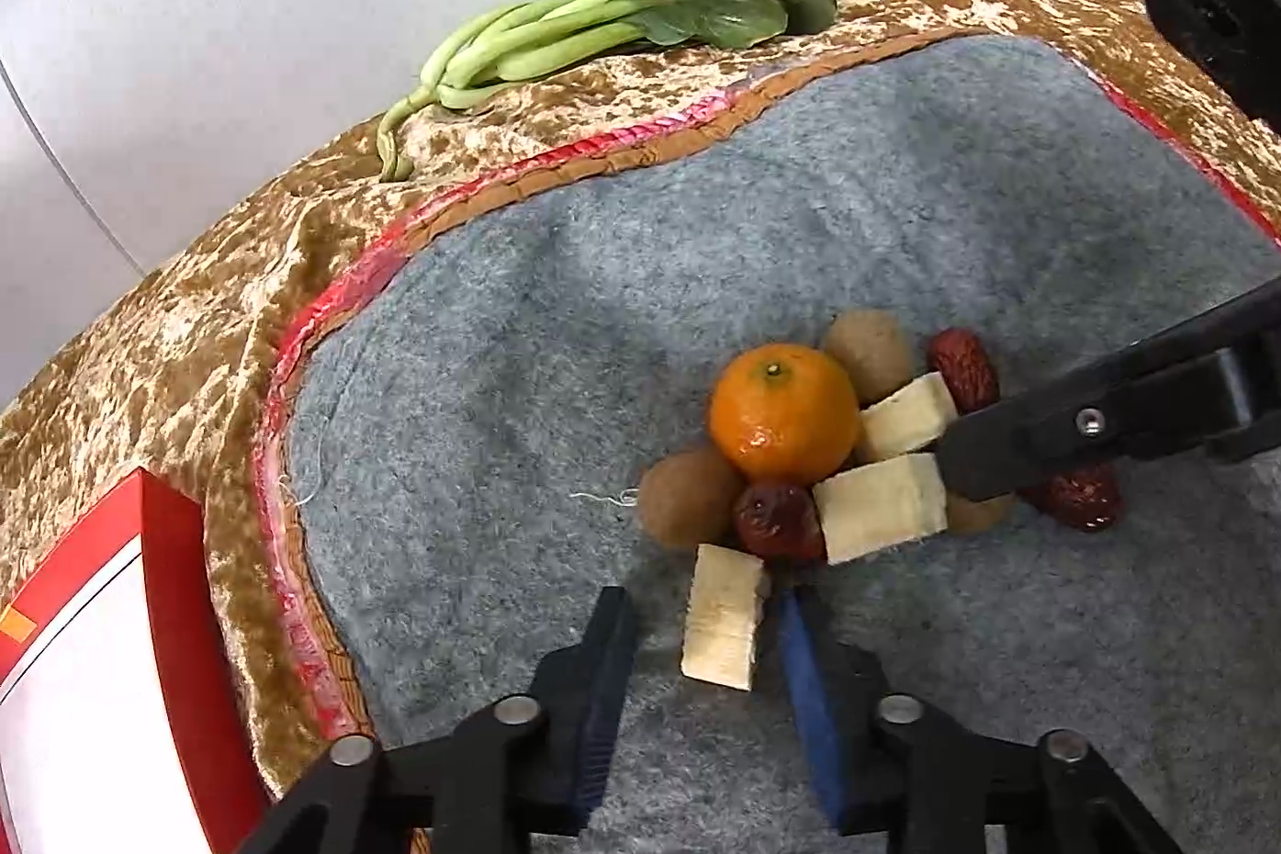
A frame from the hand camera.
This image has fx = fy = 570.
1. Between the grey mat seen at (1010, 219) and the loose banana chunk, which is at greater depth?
grey mat
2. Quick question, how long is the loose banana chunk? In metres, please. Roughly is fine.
0.03
